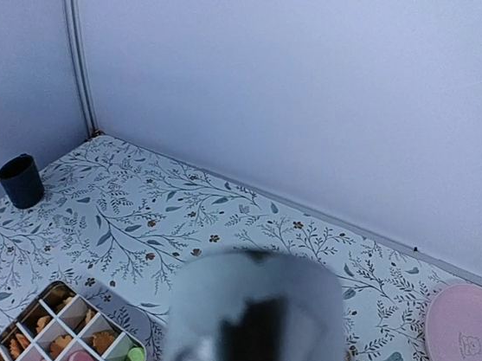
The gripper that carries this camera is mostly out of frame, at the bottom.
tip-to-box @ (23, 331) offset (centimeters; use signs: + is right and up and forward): -28.7, -16.9, 11.6
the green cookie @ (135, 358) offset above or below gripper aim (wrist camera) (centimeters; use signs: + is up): -19.3
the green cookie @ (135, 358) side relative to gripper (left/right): left
